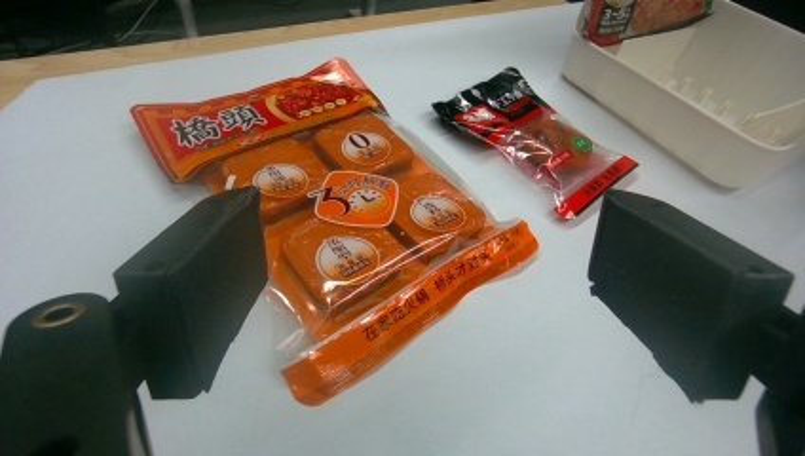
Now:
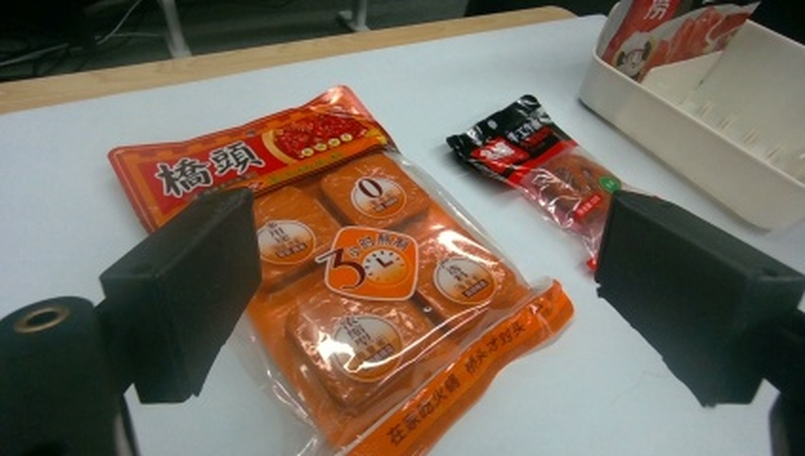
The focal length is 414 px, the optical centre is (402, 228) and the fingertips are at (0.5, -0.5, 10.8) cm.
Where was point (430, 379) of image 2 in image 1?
[401, 290]
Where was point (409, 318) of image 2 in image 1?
[386, 240]
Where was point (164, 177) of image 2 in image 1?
[178, 131]
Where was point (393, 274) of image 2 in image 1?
[375, 207]
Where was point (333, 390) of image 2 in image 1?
[316, 293]
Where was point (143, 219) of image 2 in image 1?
[160, 163]
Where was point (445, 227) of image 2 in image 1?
[424, 174]
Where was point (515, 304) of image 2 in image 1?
[482, 236]
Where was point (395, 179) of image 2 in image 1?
[382, 134]
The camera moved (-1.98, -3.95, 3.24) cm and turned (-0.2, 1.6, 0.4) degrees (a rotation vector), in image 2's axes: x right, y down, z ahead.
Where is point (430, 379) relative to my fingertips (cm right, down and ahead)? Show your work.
Match in image 1: (401, 290)
Lens distortion: small
With the camera's turn undone = (401, 290) rotated by (0.2, -1.6, -0.4) degrees = (390, 289)
Parallax in y = 289 - 379 = -90 px
Pixels from centre = 289 - 228 = 61 px
Depth = (focal length * move down - pixels from centre * move ahead) / parallax = (414 * (-3.95) - 61 * 3.24) / (-90) = (-1635.3 - 197.64) / (-90) = -1832.94 / (-90) = 20.4 cm
Right of the camera = (x - centre x) * depth / focal length = (430 - 402) * 20.4 / 414 = 1.4 cm
Down from the camera = (y - centre y) * depth / focal length = (379 - 228) * 20.4 / 414 = 7.4 cm
Offset = (right, down, depth) - fingertips = (1.4, 7.4, 20.4) - (0.5, -0.5, 10.8) = (0.9, 7.9, 9.6) cm
Is that point where the fingertips would close? no
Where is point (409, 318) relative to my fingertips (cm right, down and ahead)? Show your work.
Match in image 1: (386, 240)
Lens distortion: small
With the camera's turn undone = (386, 240) rotated by (0.2, -1.6, -0.4) degrees = (374, 239)
Parallax in y = 239 - 318 = -79 px
Pixels from centre = 239 - 228 = 11 px
Depth = (focal length * move down - pixels from centre * move ahead) / parallax = (414 * (-3.95) - 11 * 3.24) / (-79) = (-1635.3 - 35.64) / (-79) = -1670.94 / (-79) = 21.2 cm
Right of the camera = (x - centre x) * depth / focal length = (409 - 402) * 21.2 / 414 = 0.4 cm
Down from the camera = (y - centre y) * depth / focal length = (318 - 228) * 21.2 / 414 = 4.6 cm
Offset = (right, down, depth) - fingertips = (0.4, 4.6, 21.2) - (0.5, -0.5, 10.8) = (-0.1, 5.1, 10.4) cm
Is that point where the fingertips would close? no
